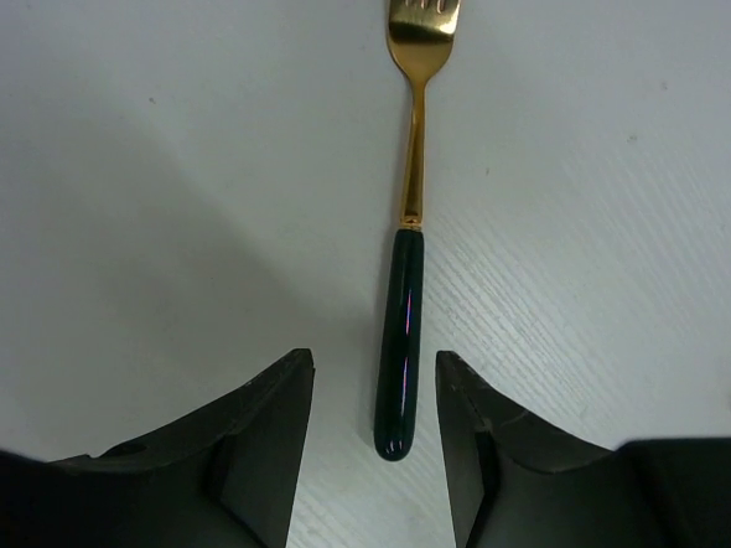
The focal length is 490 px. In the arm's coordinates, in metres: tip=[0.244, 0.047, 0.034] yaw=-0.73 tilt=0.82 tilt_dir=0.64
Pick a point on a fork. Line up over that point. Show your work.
Fork: at (405, 310)
Where the gripper would land: (368, 342)
Error right in the image ~ 0.012 m
Error up in the image ~ 0.012 m
Image right, in the arm's axes = (cos(yaw), sin(yaw)) = (cos(-0.73), sin(-0.73)) = (0.745, -0.667)
Image up, in the arm's axes = (-sin(yaw), cos(yaw)) = (0.667, 0.745)
Move = error right * image right + error up * image up = 0.012 * (0.745, -0.667) + 0.012 * (0.667, 0.745) = (0.017, 0.001) m
Target = tip + move = (0.244, 0.047) + (0.017, 0.001) = (0.261, 0.048) m
Length of the move = sqrt(0.017**2 + 0.001**2) = 0.017 m
Lined up to begin with (within 0.02 m)? 0.017 < 0.02, so yes
